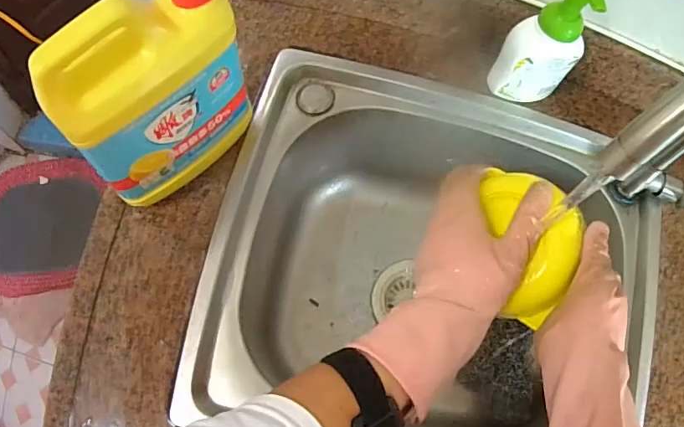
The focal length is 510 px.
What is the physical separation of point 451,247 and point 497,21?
28.2 centimetres

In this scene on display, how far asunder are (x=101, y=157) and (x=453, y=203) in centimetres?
27.3

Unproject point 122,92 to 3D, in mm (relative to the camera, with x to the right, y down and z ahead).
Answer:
(-150, -85, 320)

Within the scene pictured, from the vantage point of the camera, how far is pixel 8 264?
1.262 m

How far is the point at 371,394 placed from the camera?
0.298 metres

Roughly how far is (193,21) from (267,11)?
25.3 cm

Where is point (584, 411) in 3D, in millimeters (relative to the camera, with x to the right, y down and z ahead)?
(161, 131, 298)

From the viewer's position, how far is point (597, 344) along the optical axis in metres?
0.312

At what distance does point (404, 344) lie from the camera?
1.032 ft

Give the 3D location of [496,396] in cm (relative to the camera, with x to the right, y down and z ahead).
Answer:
(17.8, 21.2, 55.0)

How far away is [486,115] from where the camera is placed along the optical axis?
53.0 centimetres

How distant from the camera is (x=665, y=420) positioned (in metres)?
0.417

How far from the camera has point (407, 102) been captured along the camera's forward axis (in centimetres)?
52.7

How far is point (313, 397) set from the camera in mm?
288

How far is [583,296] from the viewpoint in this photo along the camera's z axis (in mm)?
335
